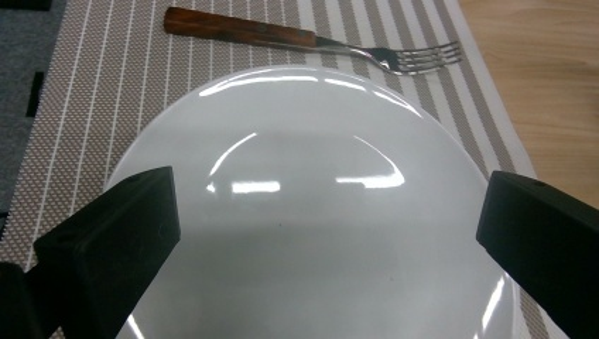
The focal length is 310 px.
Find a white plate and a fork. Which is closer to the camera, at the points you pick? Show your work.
White plate: pixel (331, 187), depth: about 16.9 cm
Fork: pixel (188, 23), depth: about 19.4 cm
Comparison: 16.9 < 19.4
Answer: white plate
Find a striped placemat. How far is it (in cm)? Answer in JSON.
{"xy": [126, 67], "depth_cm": 18.2}
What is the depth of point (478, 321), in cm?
14.7
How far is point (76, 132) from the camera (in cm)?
16.0
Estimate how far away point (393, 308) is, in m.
0.15
